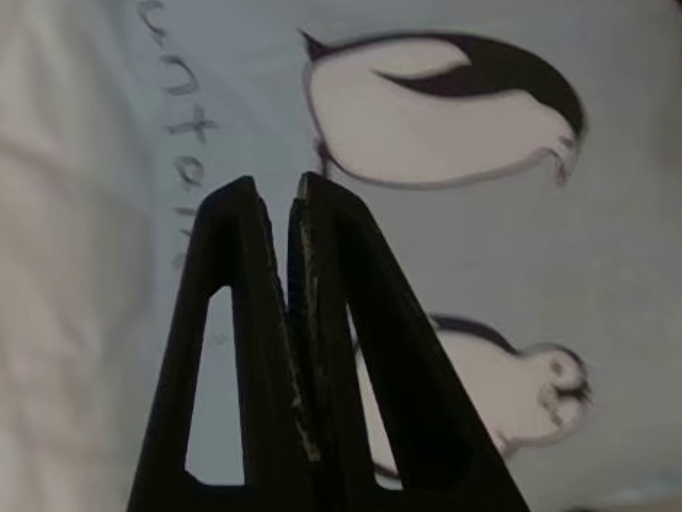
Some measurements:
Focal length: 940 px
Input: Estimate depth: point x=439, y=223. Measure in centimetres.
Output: Roughly 36.8 centimetres.
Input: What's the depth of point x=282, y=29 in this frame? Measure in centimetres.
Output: It's roughly 35.7 centimetres from the lens.
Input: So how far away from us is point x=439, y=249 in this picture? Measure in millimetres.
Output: Approximately 368 millimetres.
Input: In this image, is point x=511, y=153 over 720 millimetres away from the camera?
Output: no
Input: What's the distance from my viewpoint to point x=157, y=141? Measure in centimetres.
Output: It's roughly 39.1 centimetres from the lens.
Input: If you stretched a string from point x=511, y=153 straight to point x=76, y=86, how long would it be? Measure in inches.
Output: Approximately 7.8 inches.
